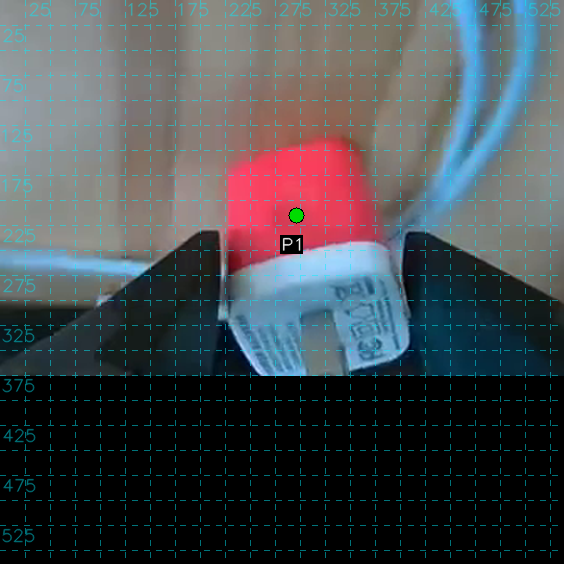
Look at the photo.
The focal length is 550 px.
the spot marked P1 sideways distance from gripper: Left by 3 mm
